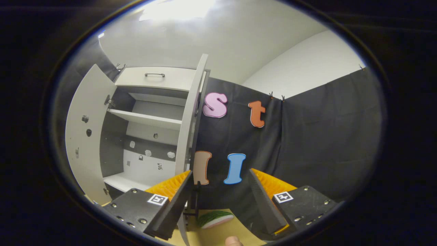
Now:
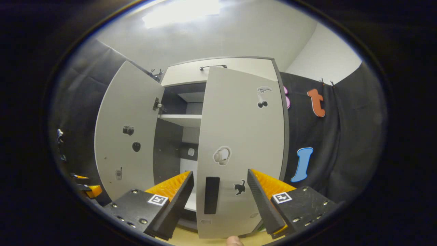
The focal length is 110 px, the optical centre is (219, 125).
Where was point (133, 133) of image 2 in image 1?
[87, 122]
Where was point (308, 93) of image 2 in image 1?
[249, 104]
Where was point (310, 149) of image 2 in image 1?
[243, 155]
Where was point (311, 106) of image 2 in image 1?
[249, 117]
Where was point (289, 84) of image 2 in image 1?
[231, 94]
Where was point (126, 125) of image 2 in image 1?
[84, 114]
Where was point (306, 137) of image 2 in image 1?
[238, 144]
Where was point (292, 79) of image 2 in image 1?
[237, 90]
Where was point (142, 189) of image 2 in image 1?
[90, 168]
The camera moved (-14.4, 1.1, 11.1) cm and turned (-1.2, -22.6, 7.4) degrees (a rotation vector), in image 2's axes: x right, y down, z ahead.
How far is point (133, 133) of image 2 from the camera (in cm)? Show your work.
Same point in image 1: (87, 122)
Lens distortion: too large to triangulate
Depth by eye ≈ 27.6 cm
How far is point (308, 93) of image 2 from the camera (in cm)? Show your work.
Same point in image 1: (249, 104)
Lens distortion: too large to triangulate
Depth by eye ≈ 62.2 cm
